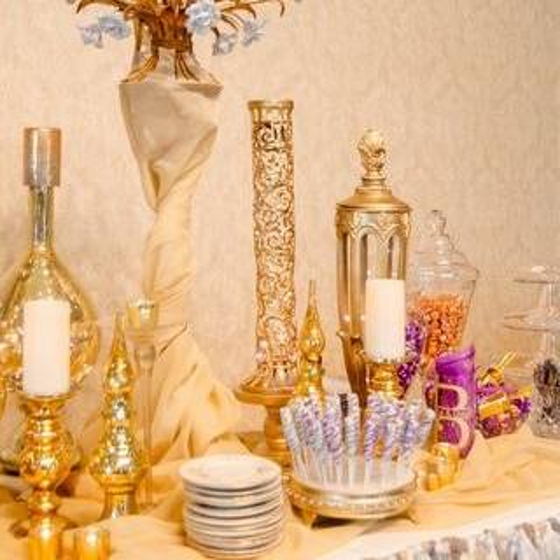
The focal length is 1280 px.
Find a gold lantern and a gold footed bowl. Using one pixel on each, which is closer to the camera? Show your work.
Gold lantern: at (368, 249), depth ≈ 181.3 cm
Gold footed bowl: at (349, 501), depth ≈ 150.8 cm
Compare the depths: 150.8 < 181.3
Closer: gold footed bowl
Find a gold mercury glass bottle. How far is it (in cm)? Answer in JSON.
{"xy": [42, 279], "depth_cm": 170.4}
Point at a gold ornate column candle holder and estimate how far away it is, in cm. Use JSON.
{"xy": [272, 272], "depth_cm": 180.2}
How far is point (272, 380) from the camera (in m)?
1.784
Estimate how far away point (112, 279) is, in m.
2.137
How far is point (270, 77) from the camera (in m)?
2.298
